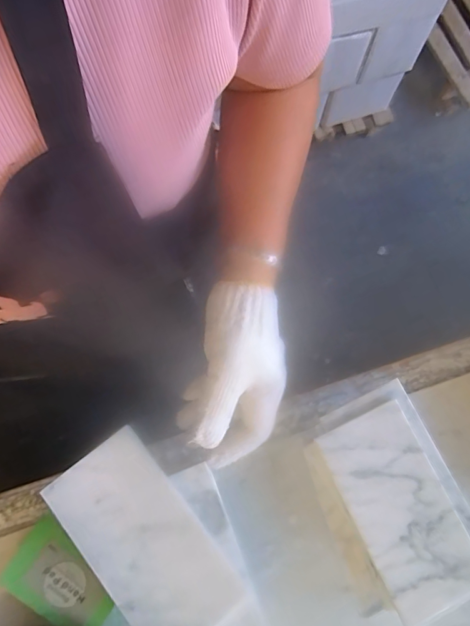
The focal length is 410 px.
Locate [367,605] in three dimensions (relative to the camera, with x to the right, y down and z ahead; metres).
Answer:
(0.106, 0.235, 0.309)

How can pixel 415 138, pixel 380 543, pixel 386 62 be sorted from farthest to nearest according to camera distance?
pixel 415 138
pixel 386 62
pixel 380 543

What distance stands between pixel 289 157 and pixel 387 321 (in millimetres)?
1083

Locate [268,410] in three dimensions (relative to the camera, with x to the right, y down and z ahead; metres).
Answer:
(0.026, 0.075, 0.307)

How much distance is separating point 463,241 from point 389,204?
0.26 metres

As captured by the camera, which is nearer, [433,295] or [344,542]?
[344,542]

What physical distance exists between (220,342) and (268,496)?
0.18m

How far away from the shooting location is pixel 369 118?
3.819ft

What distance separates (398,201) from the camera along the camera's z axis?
51.61 inches

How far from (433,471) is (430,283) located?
111.8 cm

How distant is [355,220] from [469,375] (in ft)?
3.36

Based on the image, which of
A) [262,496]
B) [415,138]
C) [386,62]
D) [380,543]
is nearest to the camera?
[380,543]

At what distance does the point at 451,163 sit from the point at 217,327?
4.048 feet

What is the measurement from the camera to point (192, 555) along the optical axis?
286mm

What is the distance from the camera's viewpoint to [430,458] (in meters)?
0.31

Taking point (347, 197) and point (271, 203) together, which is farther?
point (347, 197)

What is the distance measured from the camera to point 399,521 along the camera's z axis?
0.974ft

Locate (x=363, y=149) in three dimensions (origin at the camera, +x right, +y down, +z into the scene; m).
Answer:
(0.410, -0.513, 1.305)

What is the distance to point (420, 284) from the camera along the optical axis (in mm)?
1305

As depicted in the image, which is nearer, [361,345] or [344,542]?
[344,542]

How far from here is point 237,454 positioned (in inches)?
12.28

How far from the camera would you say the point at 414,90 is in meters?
1.21

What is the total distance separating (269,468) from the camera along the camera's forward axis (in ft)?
1.24
